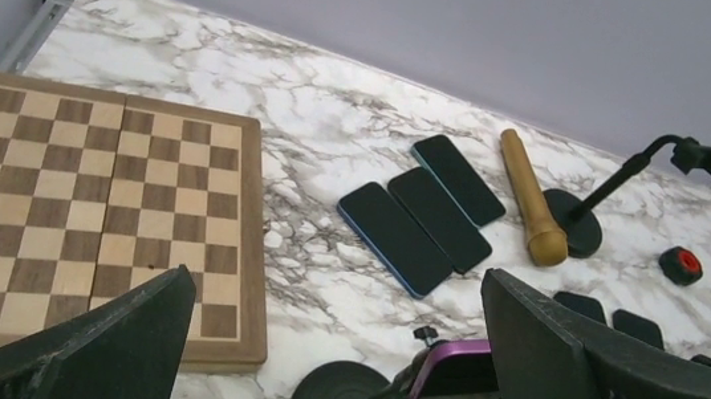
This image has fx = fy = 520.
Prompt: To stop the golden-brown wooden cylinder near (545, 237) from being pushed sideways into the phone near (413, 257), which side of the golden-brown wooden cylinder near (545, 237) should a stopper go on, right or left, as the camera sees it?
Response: Left

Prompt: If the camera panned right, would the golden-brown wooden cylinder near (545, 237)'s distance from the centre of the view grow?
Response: No

